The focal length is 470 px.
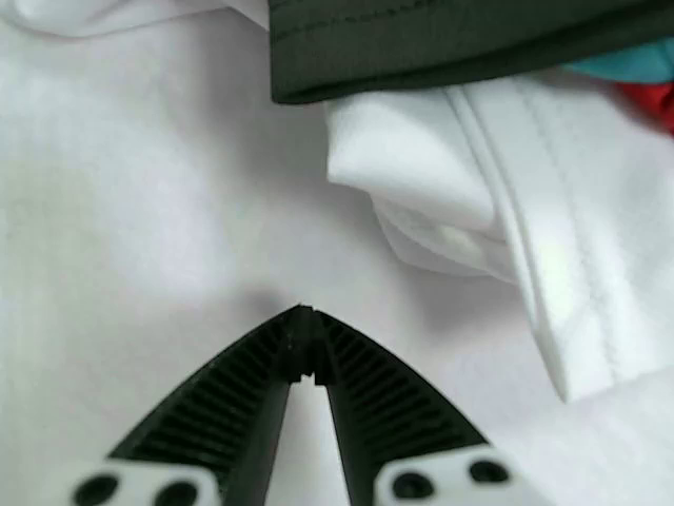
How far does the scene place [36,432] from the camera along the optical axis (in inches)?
6.06

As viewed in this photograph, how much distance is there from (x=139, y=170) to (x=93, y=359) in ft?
0.216

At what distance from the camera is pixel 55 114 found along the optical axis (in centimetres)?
16.9

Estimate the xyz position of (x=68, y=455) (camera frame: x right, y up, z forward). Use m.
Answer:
(-0.086, -0.065, 0.153)

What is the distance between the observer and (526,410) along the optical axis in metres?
0.157

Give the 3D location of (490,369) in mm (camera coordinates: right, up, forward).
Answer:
(51, -39, 159)

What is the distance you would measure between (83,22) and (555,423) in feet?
0.687

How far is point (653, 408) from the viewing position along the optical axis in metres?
0.157

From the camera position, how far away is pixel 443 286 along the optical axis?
0.533 feet

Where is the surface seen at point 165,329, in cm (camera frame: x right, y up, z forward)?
(-5.7, -2.5, 15.9)

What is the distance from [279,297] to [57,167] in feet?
0.296

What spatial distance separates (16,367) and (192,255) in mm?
67

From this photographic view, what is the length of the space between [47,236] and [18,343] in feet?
0.119

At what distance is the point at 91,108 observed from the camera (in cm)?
17.0

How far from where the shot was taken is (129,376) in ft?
0.514

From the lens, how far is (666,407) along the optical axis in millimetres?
158

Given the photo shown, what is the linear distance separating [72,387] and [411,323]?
4.47 inches

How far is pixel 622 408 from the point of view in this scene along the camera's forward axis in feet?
0.521
